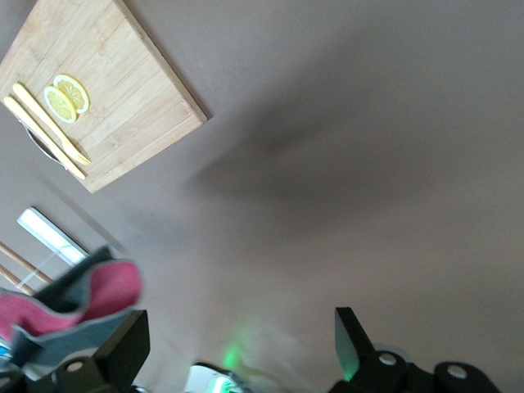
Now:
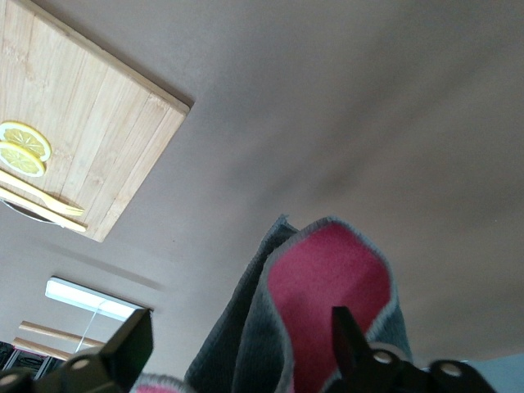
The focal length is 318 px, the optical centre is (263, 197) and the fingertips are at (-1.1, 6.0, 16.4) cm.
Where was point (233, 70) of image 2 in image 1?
[249, 106]
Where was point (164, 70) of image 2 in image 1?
[200, 86]
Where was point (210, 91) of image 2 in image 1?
[226, 113]
